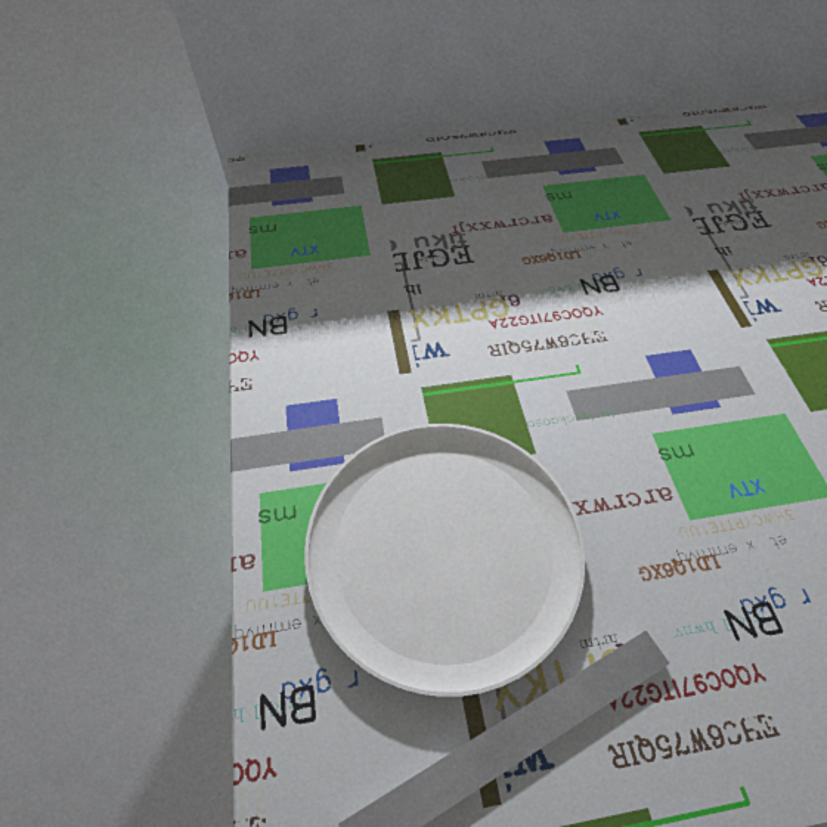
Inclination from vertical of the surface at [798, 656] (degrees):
90 degrees
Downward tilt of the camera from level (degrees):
58 degrees
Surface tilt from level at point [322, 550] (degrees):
21 degrees
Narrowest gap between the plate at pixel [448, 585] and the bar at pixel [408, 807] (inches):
0.7 inches
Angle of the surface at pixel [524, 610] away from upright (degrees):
90 degrees
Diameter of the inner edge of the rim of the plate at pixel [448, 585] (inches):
8.5 inches
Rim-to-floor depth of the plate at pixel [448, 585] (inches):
0.5 inches
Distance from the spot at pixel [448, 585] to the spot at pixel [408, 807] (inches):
5.8 inches
